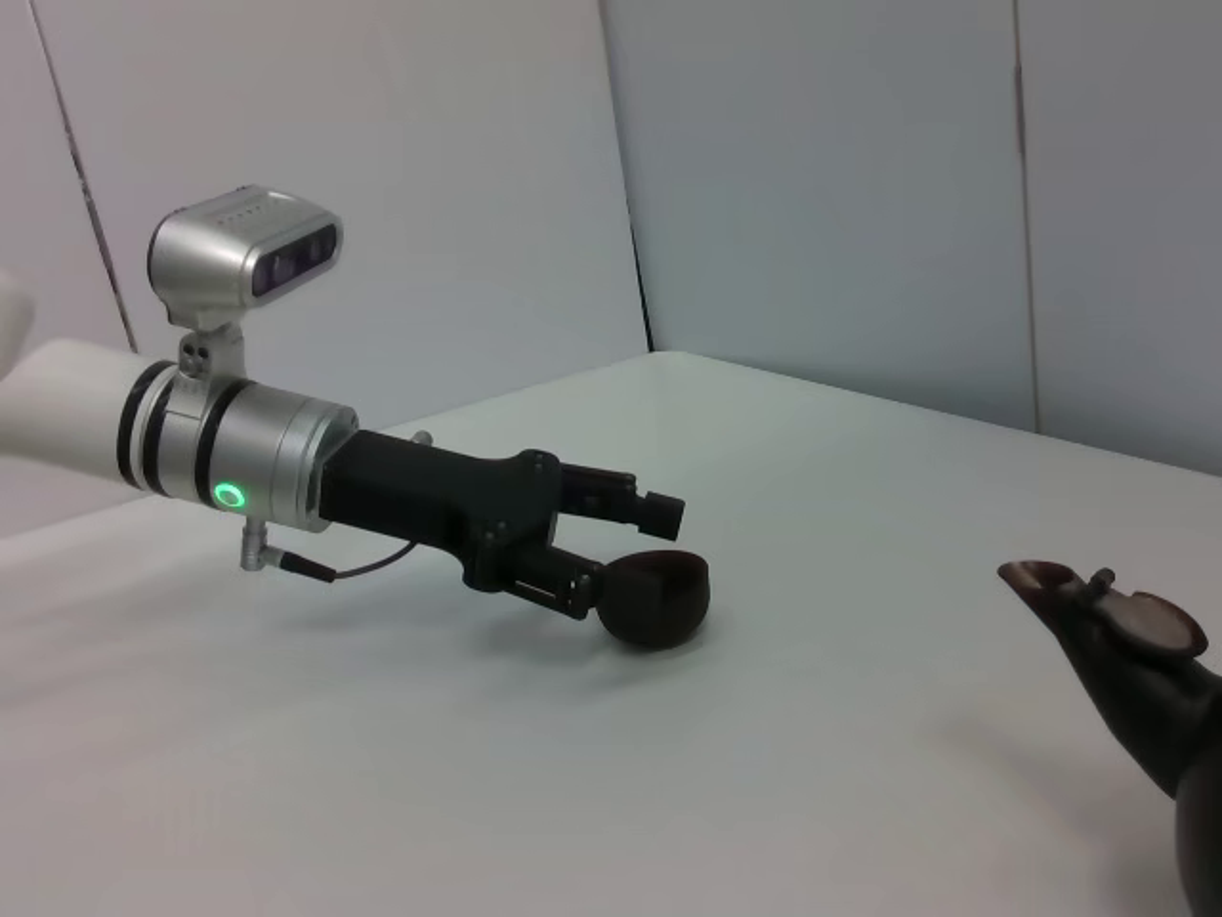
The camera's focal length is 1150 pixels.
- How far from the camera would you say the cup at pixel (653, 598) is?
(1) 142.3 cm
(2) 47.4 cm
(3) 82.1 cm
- 2
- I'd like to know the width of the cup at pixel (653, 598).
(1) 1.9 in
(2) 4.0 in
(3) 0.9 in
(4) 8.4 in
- 1
